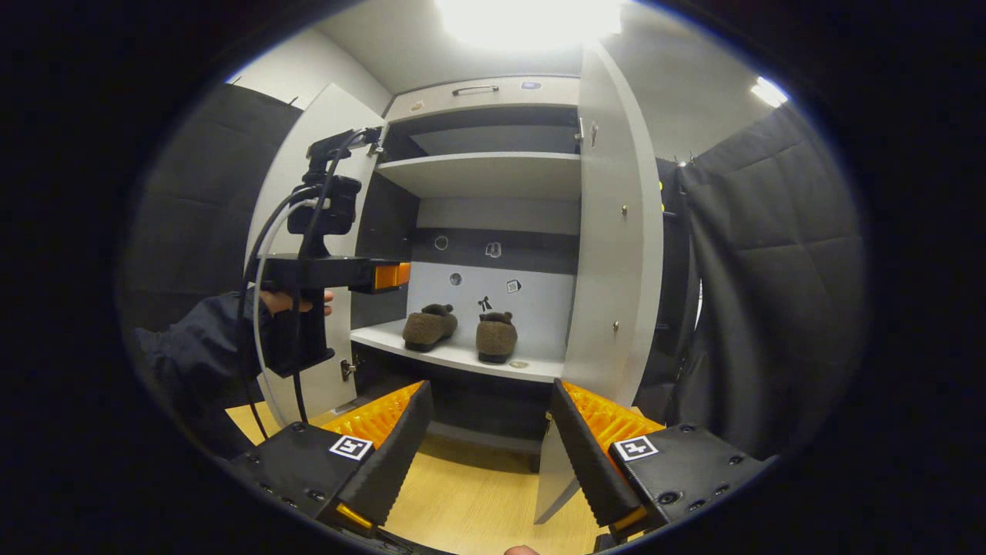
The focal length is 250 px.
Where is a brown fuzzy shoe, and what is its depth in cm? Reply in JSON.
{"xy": [494, 332], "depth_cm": 45.2}
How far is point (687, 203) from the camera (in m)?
0.874
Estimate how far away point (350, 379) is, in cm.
47.3
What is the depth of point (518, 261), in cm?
69.3
